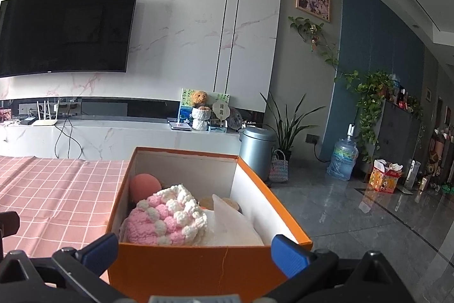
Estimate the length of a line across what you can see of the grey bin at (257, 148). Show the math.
Actual size ≈ 22.9 cm
Opposite edges: (239, 149), (271, 156)
Apparent size = √((271 − 239)² + (156 − 149)²) = 33 px
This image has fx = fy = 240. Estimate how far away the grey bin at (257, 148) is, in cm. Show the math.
Distance from the camera = focal length × actual size ÷ apparent size = 240 × 22.9 ÷ 33 = 166.5 cm
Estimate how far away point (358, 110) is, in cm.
211.8
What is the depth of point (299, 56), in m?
1.820
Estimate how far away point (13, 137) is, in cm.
136.5
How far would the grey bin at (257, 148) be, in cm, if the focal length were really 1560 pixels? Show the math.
Distance from the camera = focal length × actual size ÷ apparent size = 1560 × 22.9 ÷ 33 = 1082.5 cm
